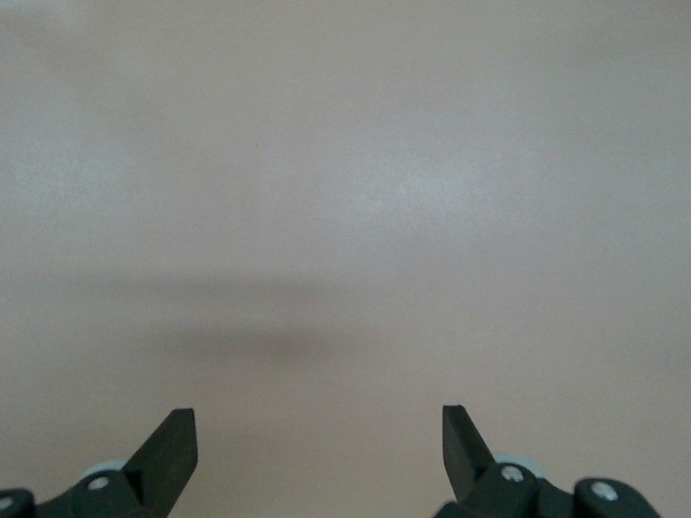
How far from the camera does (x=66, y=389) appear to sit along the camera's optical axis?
0.612 meters

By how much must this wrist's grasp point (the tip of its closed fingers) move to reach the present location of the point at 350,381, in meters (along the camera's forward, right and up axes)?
(0.448, 0.014, -0.117)

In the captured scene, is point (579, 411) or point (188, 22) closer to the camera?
point (188, 22)

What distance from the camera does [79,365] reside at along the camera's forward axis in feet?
2.005

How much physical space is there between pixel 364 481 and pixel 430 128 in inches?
20.65

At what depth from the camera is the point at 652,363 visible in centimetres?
60.4

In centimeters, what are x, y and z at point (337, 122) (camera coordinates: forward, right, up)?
(58.2, -1.5, 19.3)

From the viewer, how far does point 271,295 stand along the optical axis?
0.604 metres

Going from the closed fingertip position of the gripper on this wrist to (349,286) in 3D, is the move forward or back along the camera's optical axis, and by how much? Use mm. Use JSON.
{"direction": "forward", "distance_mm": 437}

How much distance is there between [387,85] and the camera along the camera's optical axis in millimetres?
577

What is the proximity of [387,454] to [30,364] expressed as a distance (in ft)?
1.781

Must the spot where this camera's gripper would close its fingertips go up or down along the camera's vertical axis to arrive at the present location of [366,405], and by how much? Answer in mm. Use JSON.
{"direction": "down", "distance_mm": 153}

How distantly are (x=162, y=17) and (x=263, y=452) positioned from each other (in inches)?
25.18

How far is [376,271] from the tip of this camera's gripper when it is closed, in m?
0.440

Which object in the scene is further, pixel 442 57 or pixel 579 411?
pixel 579 411

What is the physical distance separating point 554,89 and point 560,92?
1.0 cm

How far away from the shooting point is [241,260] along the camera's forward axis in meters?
0.600

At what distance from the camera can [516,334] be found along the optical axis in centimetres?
60.4

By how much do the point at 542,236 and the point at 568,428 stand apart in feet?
0.947

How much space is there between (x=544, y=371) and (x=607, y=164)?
12.16 inches

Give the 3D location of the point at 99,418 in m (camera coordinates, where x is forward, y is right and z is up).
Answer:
(0.615, -0.369, -0.234)

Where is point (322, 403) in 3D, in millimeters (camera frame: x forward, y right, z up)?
(615, -38, -210)

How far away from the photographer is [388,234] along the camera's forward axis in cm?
59.5

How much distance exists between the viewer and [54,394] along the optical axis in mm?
612
